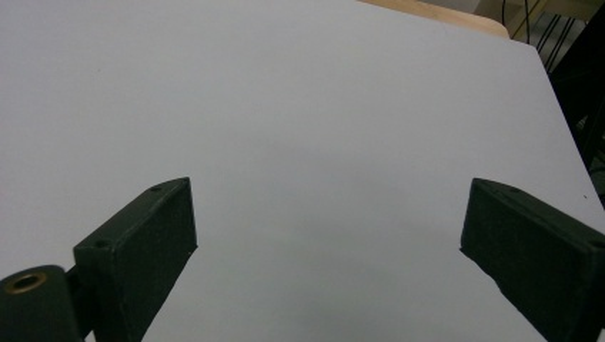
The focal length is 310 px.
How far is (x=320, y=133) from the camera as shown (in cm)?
20.7

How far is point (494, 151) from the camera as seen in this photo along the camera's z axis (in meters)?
0.215

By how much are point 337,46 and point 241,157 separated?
153mm

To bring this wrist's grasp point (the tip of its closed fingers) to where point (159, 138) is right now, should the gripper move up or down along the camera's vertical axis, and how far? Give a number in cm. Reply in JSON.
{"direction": "up", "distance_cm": 2.6}

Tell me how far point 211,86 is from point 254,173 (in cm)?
8.6

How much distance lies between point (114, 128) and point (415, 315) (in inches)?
7.79

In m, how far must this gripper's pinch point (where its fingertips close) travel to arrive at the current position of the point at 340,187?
0.071

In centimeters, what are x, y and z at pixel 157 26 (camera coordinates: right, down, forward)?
(-12.5, -12.5, 26.8)

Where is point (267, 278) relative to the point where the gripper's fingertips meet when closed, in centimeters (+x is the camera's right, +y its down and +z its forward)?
(-2.5, 4.4, 3.2)

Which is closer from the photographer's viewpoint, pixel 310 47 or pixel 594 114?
pixel 310 47

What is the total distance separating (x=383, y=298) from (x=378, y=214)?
46mm

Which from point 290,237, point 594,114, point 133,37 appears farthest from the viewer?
point 594,114

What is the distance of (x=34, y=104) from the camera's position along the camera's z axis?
19.7 centimetres

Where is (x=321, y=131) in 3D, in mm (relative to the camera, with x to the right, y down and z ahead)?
(13, -26, 208)

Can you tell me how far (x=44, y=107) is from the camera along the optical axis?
19.6 centimetres

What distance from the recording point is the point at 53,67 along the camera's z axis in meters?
0.220

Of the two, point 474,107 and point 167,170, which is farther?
point 474,107

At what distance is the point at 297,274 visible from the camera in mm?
147

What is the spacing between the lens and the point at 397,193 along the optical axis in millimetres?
184

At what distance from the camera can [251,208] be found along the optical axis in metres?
0.166

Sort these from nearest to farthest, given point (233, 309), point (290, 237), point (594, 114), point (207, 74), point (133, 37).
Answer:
1. point (233, 309)
2. point (290, 237)
3. point (207, 74)
4. point (133, 37)
5. point (594, 114)

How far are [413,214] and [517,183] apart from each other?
3.23 inches

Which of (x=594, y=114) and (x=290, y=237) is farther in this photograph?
(x=594, y=114)

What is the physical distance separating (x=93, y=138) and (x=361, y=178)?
0.162m

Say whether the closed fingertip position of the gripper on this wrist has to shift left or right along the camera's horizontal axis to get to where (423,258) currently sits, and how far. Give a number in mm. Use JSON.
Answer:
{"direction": "right", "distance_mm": 54}

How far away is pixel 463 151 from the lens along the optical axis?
21.2 cm

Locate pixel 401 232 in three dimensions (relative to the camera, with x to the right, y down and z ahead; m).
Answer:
(0.054, 0.034, 0.167)
